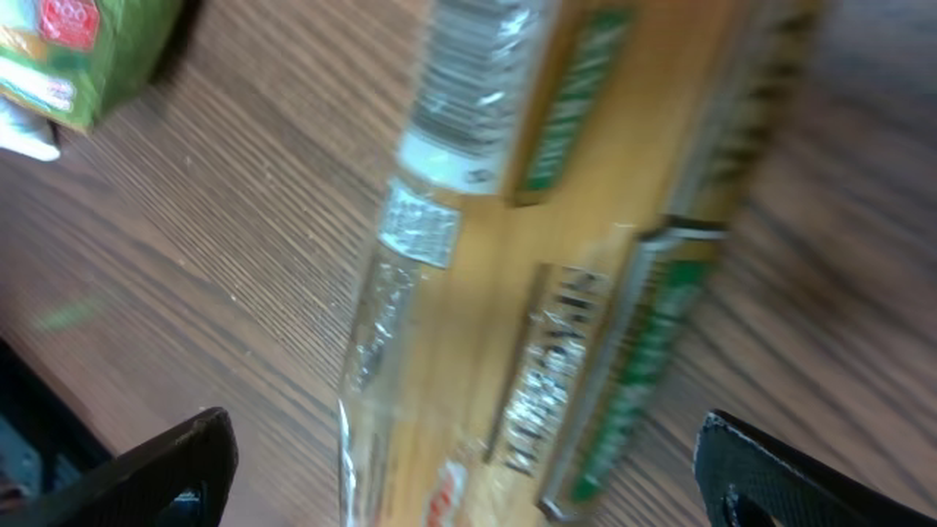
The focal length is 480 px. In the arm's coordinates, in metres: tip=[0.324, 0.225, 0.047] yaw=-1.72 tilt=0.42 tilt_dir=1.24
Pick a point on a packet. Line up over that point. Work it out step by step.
Packet: pixel (79, 44)
Spot straight below the gripper: (539, 320)
Gap right in the picture ≈ -0.136 m
Gap up in the picture ≈ 0.077 m
Picture right, in the arm's axes = (cos(yaw), sin(yaw)) = (cos(-1.72), sin(-1.72)) = (-0.149, -0.989)
Picture up, in the arm's axes = (-sin(yaw), cos(yaw)) = (0.989, -0.149)
Move = gap right × picture right + gap up × picture up = -0.136 × (-0.149, -0.989) + 0.077 × (0.989, -0.149) = (0.096, 0.123) m
Target = tip + move = (0.324, 0.225) + (0.096, 0.123) = (0.420, 0.348) m
Length of the move = √(0.096² + 0.123²) = 0.156 m
Lined up already (within 0.02 m)? 0.156 ≥ 0.02, so no
